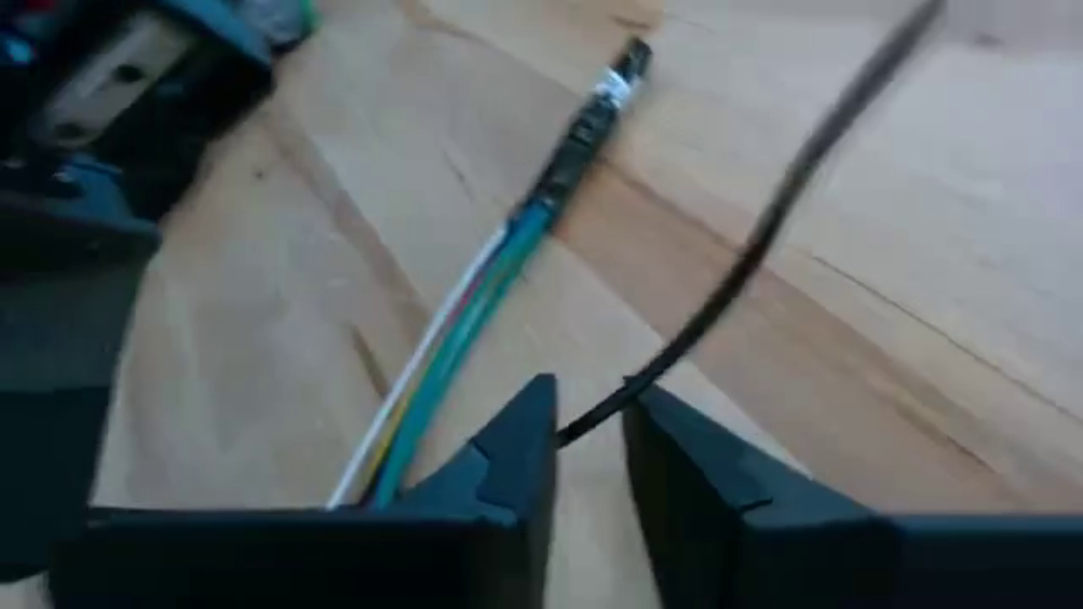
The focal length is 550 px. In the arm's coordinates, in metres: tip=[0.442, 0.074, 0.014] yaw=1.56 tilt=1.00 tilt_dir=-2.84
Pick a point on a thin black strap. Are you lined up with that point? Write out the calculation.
Thin black strap: at (753, 257)
Going straight down, the gripper lands at: (631, 436)
Gap right in the picture: about 0.035 m
Gap up in the picture: about 0.040 m
Picture right, in the arm's axes = (cos(yaw), sin(yaw)) = (cos(1.56), sin(1.56)) = (0.011, 1.000)
Picture up, in the arm's axes = (-sin(yaw), cos(yaw)) = (-1.000, 0.011)
Move = gap right * picture right + gap up * picture up = 0.035 * (0.011, 1.000) + 0.040 * (-1.000, 0.011) = (-0.040, 0.035) m
Target = tip + move = (0.442, 0.074) + (-0.040, 0.035) = (0.402, 0.109) m
Distance to move = sqrt((-0.040)^2 + 0.035^2) = 0.053 m
Lined up (within 0.02 m)? 0.053 >= 0.02, so no
